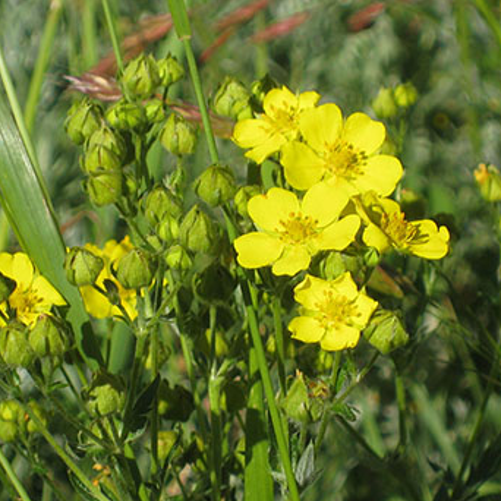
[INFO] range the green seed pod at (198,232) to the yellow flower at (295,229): 15 mm
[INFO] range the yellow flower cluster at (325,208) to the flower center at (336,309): 16 mm
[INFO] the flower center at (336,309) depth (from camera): 210 mm
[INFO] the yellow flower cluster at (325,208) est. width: 34 mm
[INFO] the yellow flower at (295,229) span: 20 mm
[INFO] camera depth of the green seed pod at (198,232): 210 mm
